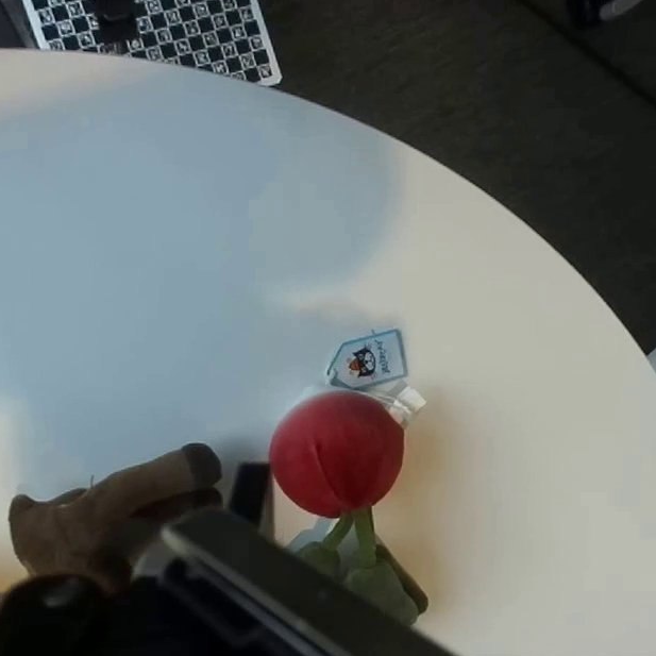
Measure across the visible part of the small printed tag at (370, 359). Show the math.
Real span ≈ 5.2 cm
Edge pixels: (326, 371), (404, 351)
Apparent span = √((404 − 326)² + (371 − 351)²) = 81 px
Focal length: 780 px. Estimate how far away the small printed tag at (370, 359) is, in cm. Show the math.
Depth = focal length × real span ÷ apparent span = 780 × 5.2 ÷ 81 = 50.1 cm
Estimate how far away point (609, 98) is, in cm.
122.0
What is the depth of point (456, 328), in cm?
50.4
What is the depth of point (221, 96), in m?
0.453
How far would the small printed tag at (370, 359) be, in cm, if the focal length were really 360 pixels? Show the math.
Depth = focal length × real span ÷ apparent span = 360 × 5.2 ÷ 81 = 23.1 cm
